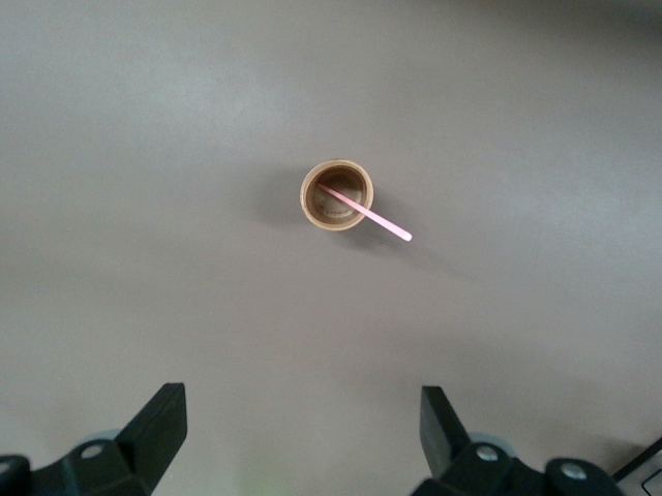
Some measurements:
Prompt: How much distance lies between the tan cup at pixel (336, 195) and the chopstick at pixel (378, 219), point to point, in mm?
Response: 70 millimetres or so.

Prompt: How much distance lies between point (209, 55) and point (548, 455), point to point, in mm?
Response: 784 millimetres or so.

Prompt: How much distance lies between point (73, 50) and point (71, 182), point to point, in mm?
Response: 185 millimetres or so.

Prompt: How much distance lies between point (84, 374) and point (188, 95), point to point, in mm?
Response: 459 millimetres or so.

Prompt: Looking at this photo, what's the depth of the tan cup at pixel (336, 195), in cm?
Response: That's 52.1 centimetres.

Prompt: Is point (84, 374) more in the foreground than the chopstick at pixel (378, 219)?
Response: no

